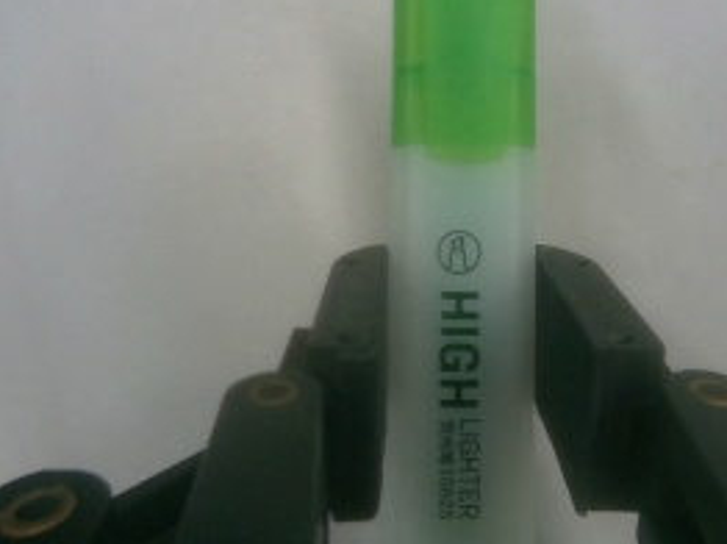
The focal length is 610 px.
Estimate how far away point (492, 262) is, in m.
0.083
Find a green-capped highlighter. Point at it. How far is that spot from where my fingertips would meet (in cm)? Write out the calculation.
Where the fingertips would meet: at (454, 290), depth ≈ 11.2 cm
Green-capped highlighter: at (459, 470), depth ≈ 8.2 cm
Forward = object depth − fingertip depth = 8.2 − 11.2 = -3.0 cm
Right of the fingertips ≈ -0.2 cm
Down from the fingertips ≈ 2.3 cm
Total distance = √(forward² + right² + down²) = √((-3.0)² + (-0.2)² + 2.3²) = 3.8 cm
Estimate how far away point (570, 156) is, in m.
0.143
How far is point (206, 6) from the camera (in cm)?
15.8
